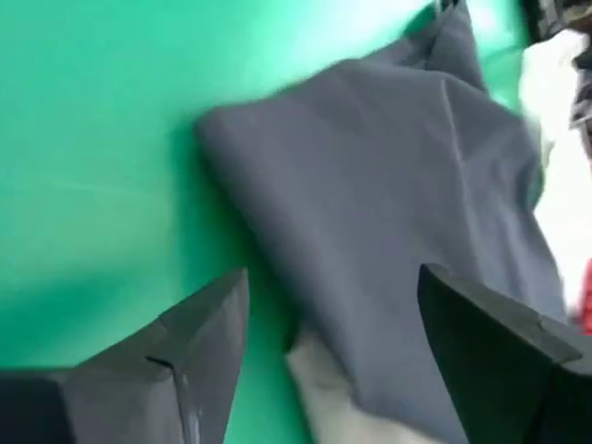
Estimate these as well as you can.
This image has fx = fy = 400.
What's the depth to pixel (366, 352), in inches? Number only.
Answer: 6.9
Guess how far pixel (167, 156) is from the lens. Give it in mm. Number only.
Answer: 152
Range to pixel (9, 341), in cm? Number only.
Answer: 11.2
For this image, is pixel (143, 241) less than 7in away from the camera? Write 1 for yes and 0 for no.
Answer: 1
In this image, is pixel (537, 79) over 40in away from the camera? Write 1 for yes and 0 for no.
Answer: 0
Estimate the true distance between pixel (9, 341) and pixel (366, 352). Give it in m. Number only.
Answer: 0.132
